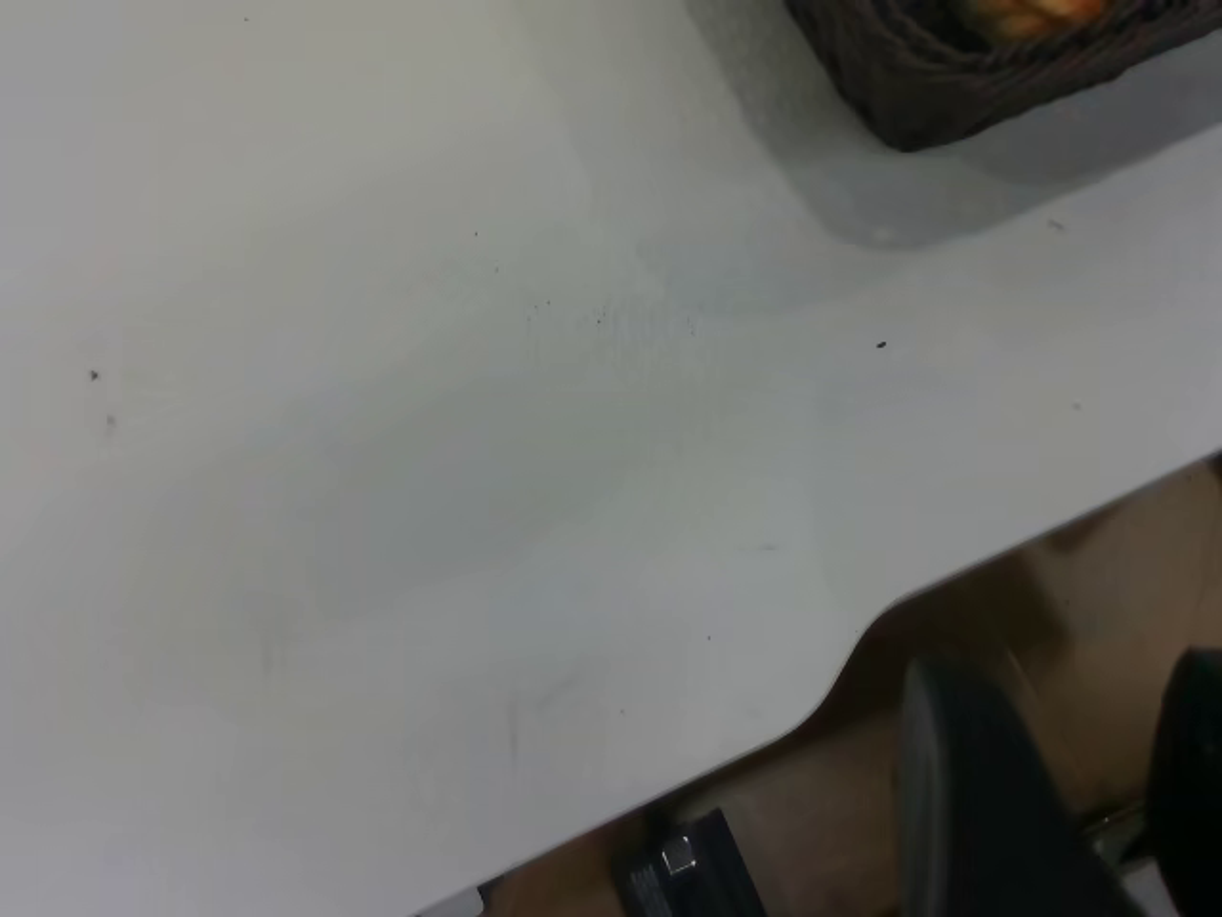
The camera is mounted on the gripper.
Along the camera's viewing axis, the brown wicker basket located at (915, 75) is 374 millimeters out.
